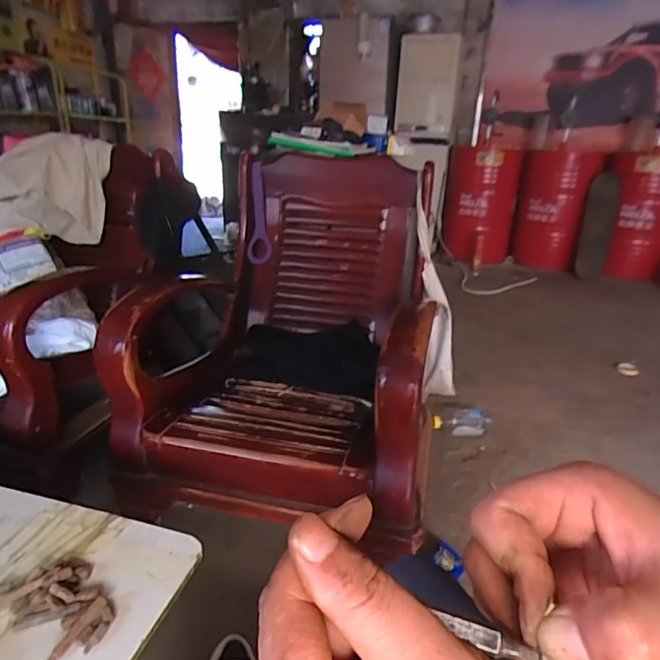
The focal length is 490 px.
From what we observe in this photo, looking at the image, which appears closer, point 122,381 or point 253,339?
point 122,381

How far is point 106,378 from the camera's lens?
1.08 m

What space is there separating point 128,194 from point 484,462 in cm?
147.3

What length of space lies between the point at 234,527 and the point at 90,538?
1.974 feet

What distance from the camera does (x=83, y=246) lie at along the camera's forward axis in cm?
167.5

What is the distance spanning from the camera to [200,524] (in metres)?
1.15

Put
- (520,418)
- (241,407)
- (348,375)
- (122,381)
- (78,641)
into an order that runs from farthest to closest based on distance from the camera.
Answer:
(520,418)
(348,375)
(241,407)
(122,381)
(78,641)

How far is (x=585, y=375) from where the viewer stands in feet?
6.98

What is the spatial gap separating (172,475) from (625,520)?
108.5 centimetres

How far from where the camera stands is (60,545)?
603 mm

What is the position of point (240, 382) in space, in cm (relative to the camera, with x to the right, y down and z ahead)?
(-25.0, 14.7, 136.5)

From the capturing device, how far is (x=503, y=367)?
7.090ft

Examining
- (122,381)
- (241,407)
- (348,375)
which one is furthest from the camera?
(348,375)

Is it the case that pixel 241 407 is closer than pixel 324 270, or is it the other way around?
pixel 241 407

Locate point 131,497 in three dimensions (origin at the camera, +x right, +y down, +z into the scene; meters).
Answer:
(-0.469, 0.395, 1.159)

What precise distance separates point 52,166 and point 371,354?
3.948 feet

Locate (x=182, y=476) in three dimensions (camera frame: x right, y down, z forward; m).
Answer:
(-0.336, 0.335, 1.117)

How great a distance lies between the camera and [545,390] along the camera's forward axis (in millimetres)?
1972

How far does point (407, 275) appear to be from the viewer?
1.48 meters

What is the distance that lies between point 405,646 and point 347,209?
146.6cm

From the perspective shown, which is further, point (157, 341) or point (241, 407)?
point (157, 341)

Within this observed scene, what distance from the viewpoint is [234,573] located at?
43.69 inches

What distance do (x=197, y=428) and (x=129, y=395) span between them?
164mm
